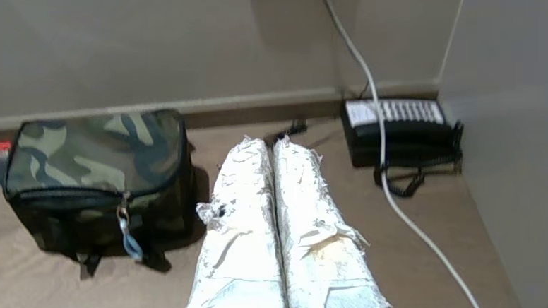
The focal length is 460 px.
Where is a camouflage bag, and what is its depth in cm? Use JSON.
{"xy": [98, 183], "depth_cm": 76.9}
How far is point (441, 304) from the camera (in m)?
0.75
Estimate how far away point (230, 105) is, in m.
1.02
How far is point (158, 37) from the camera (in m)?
0.90
